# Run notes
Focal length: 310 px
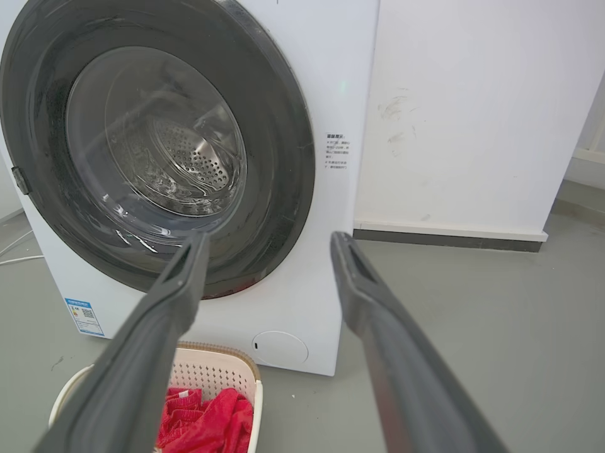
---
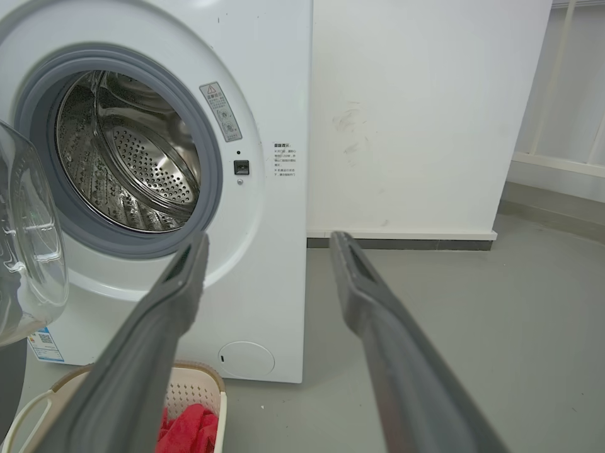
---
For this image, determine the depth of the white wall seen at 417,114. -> roughly 98.9 centimetres
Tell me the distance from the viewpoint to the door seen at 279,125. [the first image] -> roughly 37.4 centimetres
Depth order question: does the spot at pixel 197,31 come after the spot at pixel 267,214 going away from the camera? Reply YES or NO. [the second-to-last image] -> NO
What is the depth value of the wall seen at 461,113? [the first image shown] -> roughly 94.7 centimetres
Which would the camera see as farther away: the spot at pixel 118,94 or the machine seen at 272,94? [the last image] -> the spot at pixel 118,94
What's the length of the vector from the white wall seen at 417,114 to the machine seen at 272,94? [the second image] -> roughly 72.9 centimetres
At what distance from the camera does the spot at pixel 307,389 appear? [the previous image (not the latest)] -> roughly 66.2 centimetres
